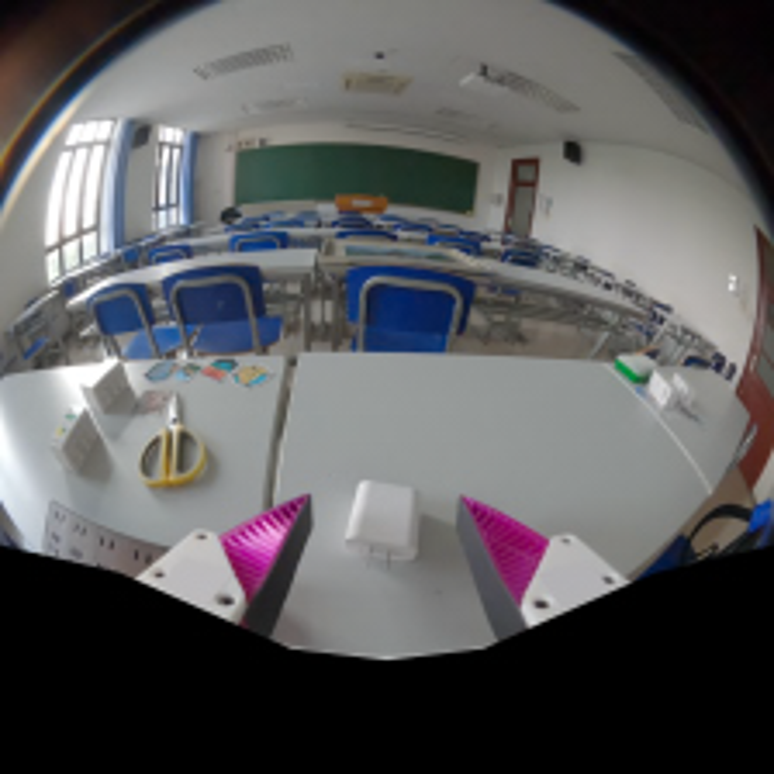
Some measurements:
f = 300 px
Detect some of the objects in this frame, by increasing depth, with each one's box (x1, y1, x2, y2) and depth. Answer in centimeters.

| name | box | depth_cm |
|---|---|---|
| white box | [346, 480, 418, 560] | 19.1 |
| yellow-handled scissors | [138, 394, 207, 487] | 23.5 |
| blue chair | [162, 266, 283, 352] | 86.8 |
| blue chair | [346, 266, 477, 352] | 88.5 |
| blue chair | [149, 245, 194, 266] | 134.5 |
| blue chair | [228, 232, 290, 252] | 157.7 |
| blue chair | [501, 249, 542, 270] | 186.6 |
| green chalkboard | [235, 142, 477, 214] | 565.8 |

